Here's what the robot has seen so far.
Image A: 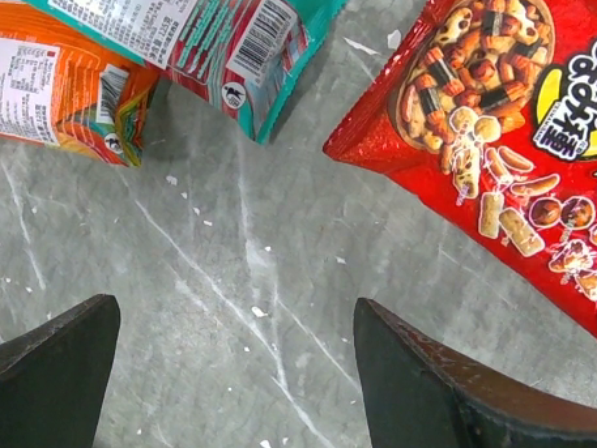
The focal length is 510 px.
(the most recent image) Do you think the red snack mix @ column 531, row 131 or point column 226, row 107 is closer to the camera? red snack mix @ column 531, row 131
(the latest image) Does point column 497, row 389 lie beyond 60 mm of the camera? Yes.
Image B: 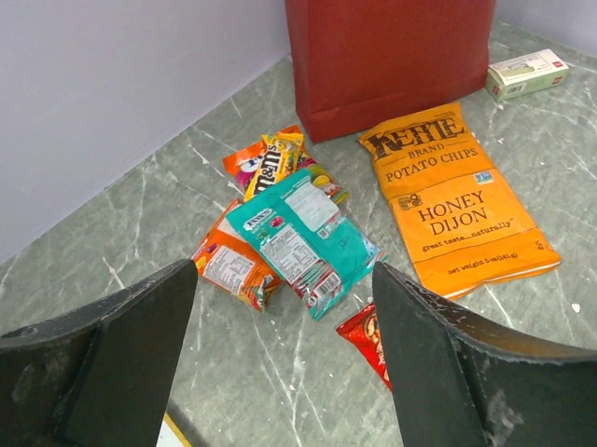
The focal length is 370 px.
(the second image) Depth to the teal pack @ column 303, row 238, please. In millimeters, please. 467
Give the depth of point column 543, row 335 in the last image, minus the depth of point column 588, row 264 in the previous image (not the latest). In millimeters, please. 222
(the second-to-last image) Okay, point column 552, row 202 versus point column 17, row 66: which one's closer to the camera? point column 552, row 202
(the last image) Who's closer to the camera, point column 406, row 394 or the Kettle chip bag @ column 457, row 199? point column 406, row 394
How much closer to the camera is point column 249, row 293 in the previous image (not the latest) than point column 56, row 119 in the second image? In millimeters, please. 257
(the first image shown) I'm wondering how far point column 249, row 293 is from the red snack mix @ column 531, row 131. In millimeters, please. 142
